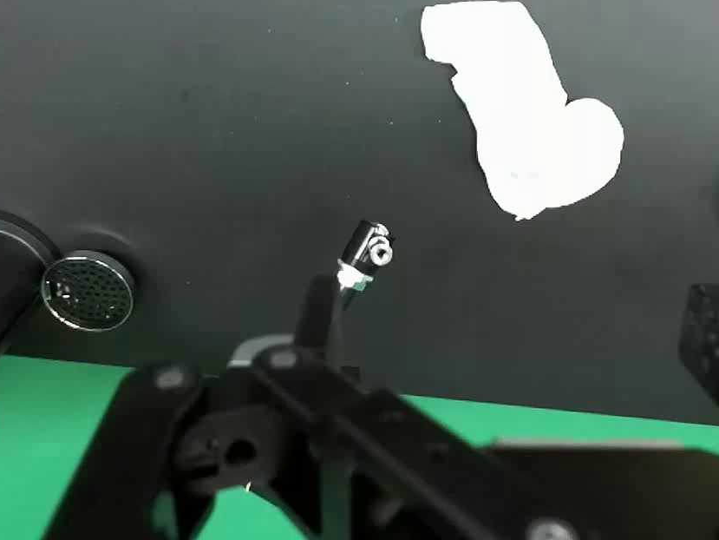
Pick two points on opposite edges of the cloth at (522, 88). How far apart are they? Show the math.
Physical size ≈ 22.2 cm
Endpoints: (482, 1), (575, 202)
Apparent size = √((575 − 482)² + (202 − 1)²) = 221 px
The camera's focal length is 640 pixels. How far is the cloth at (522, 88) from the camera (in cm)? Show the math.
Depth = focal length × physical size ÷ apparent size = 640 × 22.2 ÷ 221 = 64.3 cm
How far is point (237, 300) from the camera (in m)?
0.698
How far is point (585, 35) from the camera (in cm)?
57.3
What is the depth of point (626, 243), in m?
0.681
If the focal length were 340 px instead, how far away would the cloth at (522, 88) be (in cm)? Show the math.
Depth = focal length × physical size ÷ apparent size = 340 × 22.2 ÷ 221 = 34.2 cm
